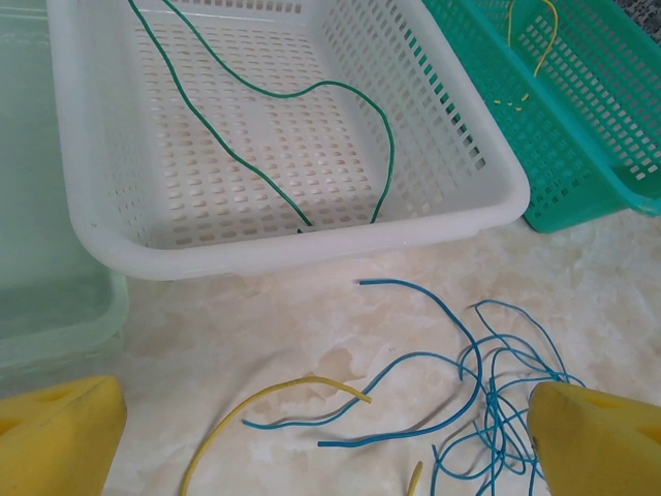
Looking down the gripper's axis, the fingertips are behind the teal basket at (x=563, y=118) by 10.4 in.
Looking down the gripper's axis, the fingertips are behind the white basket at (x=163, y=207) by 7.9 in.
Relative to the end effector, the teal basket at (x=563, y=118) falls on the right.
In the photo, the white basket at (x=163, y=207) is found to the left of the gripper.
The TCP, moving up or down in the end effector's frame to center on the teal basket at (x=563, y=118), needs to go 1.1 in up.
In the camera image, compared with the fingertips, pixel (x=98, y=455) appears lower.
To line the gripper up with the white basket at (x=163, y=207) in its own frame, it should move 4.5 in left and 1.0 in down.
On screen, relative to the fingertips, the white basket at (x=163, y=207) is higher.
